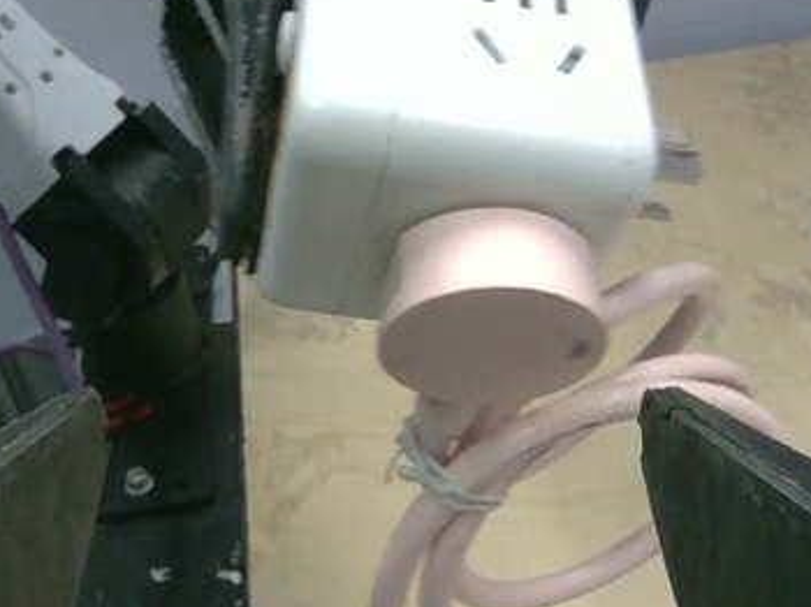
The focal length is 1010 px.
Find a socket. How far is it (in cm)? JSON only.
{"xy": [459, 54], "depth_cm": 15.8}
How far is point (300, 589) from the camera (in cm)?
44.0
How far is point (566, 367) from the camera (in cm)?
15.9
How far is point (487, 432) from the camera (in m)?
0.176
